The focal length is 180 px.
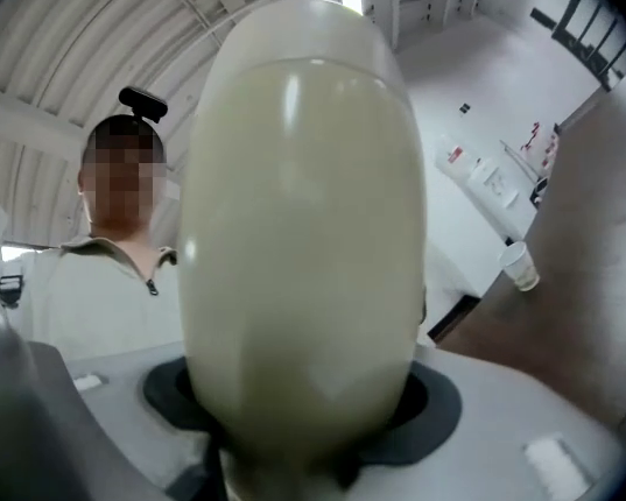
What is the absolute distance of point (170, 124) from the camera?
1.065m

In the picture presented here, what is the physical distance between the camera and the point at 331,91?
0.053 meters

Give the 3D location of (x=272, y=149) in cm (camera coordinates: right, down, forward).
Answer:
(-1.3, -3.4, 5.3)

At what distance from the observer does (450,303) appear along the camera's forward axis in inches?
55.17

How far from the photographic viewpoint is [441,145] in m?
1.280

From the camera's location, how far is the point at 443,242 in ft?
4.041

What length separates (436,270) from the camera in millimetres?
1444

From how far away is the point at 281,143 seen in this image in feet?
0.175

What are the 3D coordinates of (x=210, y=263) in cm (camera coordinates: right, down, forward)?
(-3.6, 0.5, 5.5)

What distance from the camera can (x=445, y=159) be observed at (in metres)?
1.324

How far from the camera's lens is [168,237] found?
6.483ft
